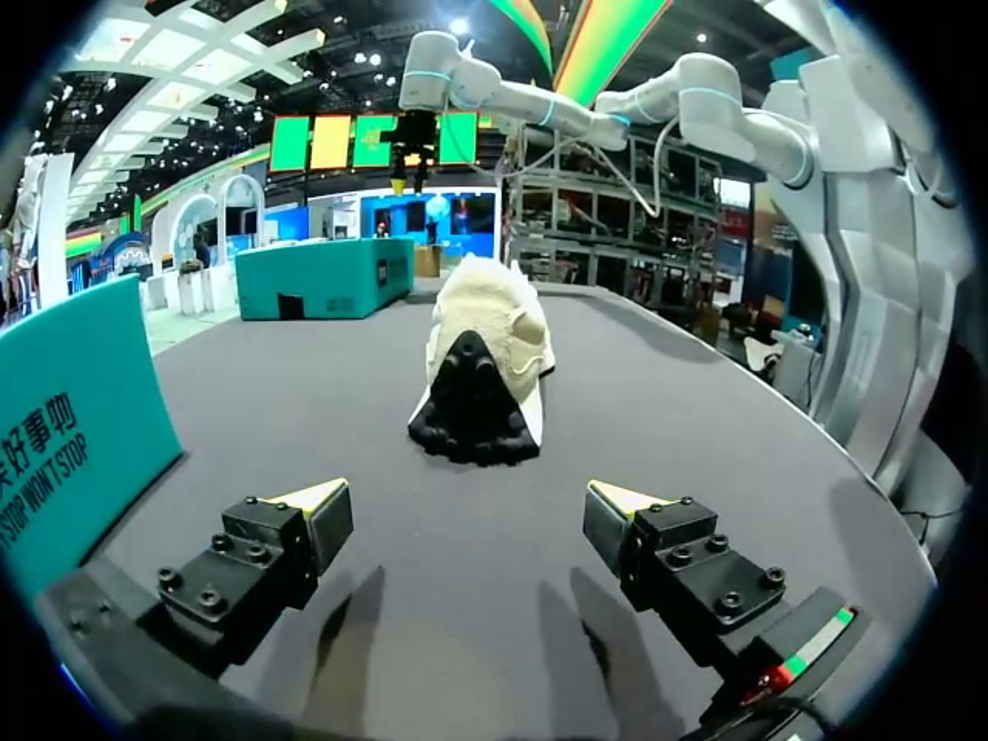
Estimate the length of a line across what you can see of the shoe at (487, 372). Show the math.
Physical size ≈ 12.0 cm
Opposite edges: (469, 460), (510, 269)
Size in pixels = √((510 - 469)² + (460 - 269)²) = 195 px
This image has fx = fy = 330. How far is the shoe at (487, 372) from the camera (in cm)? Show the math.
Distance = focal length · physical size / size in pixels = 330 · 12.0 / 195 = 20.3 cm
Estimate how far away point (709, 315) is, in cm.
268.3
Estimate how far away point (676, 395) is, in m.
0.30
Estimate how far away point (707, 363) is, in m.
0.40
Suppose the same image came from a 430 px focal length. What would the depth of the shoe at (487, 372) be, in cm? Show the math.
Distance = focal length · physical size / size in pixels = 430 · 12.0 / 195 = 26.5 cm
